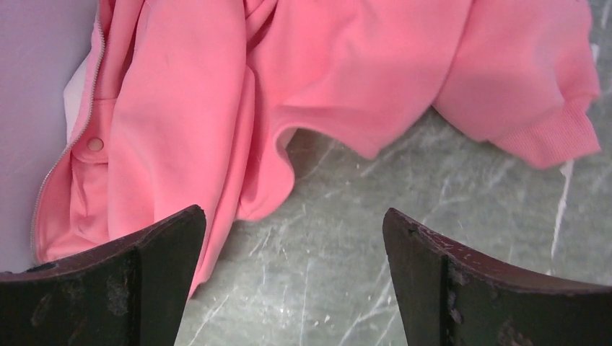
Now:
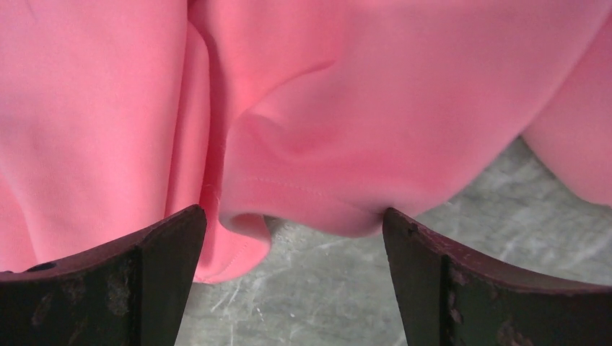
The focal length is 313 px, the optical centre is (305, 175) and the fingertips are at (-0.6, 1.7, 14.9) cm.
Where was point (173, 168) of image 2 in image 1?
[233, 144]
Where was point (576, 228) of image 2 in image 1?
[483, 165]
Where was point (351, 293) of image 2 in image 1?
[348, 228]
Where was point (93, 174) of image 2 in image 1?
[189, 146]
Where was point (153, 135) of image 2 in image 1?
[224, 123]
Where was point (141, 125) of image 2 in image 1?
[218, 117]
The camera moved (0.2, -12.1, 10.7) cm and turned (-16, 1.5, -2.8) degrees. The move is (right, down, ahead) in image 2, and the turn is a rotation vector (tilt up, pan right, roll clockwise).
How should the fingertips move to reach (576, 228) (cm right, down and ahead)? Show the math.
Same point in image 1: (483, 165)
Lens distortion: small
Without the rotation = (483, 165) rotated by (16, -1.5, 2.8) degrees = (482, 84)
Disparity in y = 84 - 228 = -144 px
Pixels from centre = 84 - 175 = -91 px
Depth = (focal length × move down - pixels from centre × move ahead) / disparity = (313 × (-12.1) - (-91) × 10.7) / (-144) = (-3787.3 - (-973.7)) / (-144) = -2813.6 / (-144) = 19.5 cm
Right of the camera ≈ 17.2 cm
Down from the camera ≈ 3.4 cm
From the fingertips = (right, down, depth) - fingertips = (17.2, 3.4, 19.5) - (-0.6, 1.7, 14.9) = (17.8, 1.7, 4.6) cm
If I closed now, would that point be between the fingertips? no
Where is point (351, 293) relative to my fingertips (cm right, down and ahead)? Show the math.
Same point in image 1: (348, 228)
Lens distortion: small
Without the rotation = (348, 228) rotated by (16, -1.5, 2.8) degrees = (339, 142)
Disparity in y = 142 - 293 = -151 px
Pixels from centre = 142 - 175 = -33 px
Depth = (focal length × move down - pixels from centre × move ahead) / disparity = (313 × (-12.1) - (-33) × 10.7) / (-151) = (-3787.3 - (-353.1)) / (-151) = -3434.2 / (-151) = 22.7 cm
Right of the camera = (x - centre x) × depth / focal length = (351 - 305) × 22.7 / 313 = 3.3 cm
Down from the camera = (y - centre y) × depth / focal length = (293 - 175) × 22.7 / 313 = 8.6 cm
From the fingertips = (right, down, depth) - fingertips = (3.3, 8.6, 22.7) - (-0.6, 1.7, 14.9) = (3.9, 6.9, 7.8) cm
If I closed now, would that point be between the fingertips? no
